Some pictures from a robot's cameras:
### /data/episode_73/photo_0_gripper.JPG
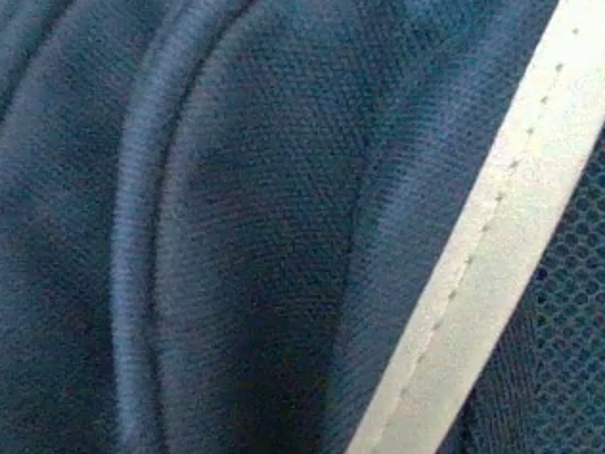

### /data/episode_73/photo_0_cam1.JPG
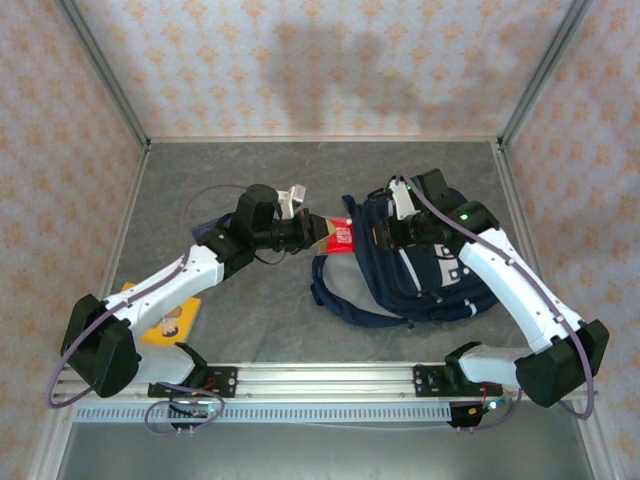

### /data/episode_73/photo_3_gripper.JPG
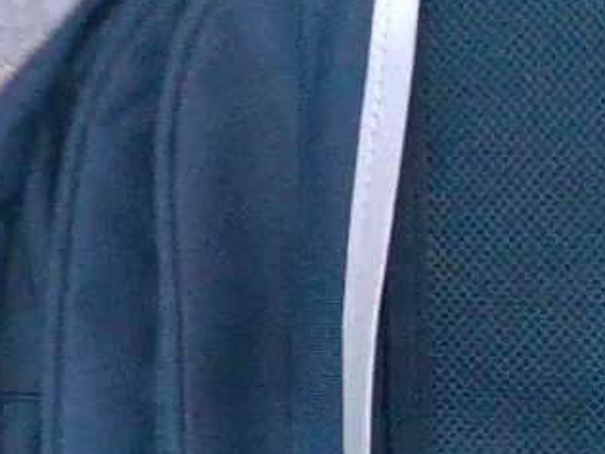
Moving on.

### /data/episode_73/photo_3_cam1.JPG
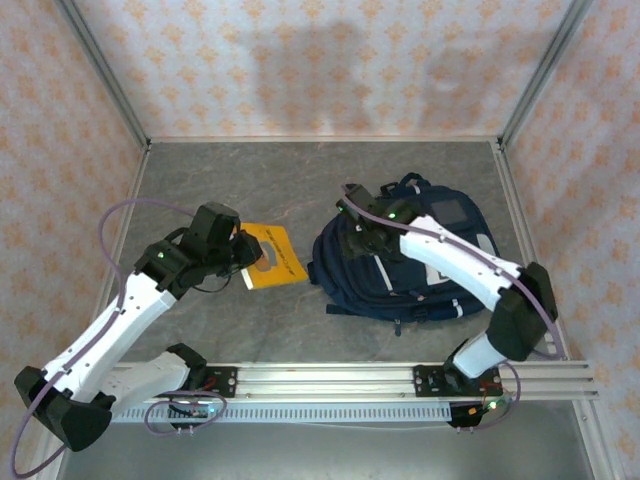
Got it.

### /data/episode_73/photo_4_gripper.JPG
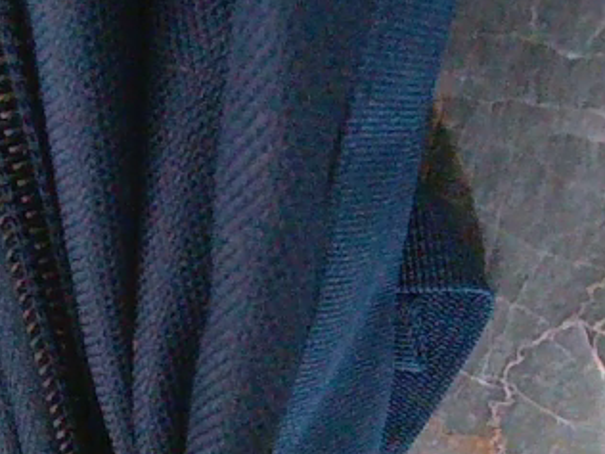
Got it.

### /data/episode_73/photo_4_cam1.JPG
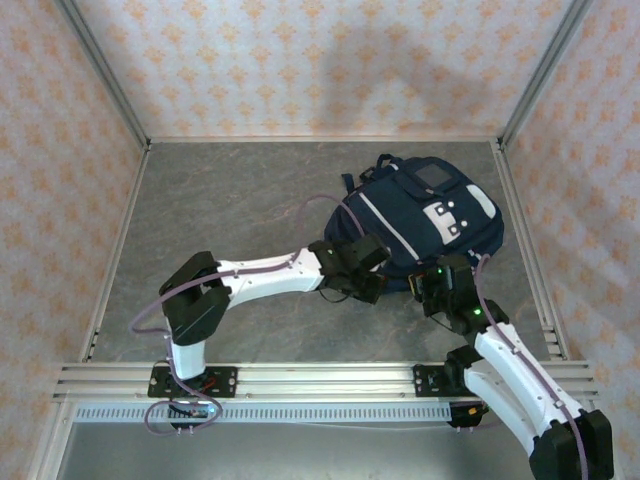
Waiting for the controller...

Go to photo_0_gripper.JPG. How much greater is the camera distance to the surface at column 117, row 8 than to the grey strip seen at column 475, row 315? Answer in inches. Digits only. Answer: 1.1
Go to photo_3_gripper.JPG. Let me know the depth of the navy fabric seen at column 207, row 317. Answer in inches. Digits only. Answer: 6.7
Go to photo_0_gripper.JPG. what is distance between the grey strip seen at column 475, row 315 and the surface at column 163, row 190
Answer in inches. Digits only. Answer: 1.4
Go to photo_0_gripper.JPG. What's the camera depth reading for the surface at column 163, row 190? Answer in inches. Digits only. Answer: 3.3
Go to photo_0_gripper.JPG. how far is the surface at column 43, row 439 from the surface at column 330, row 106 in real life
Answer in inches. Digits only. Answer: 2.2
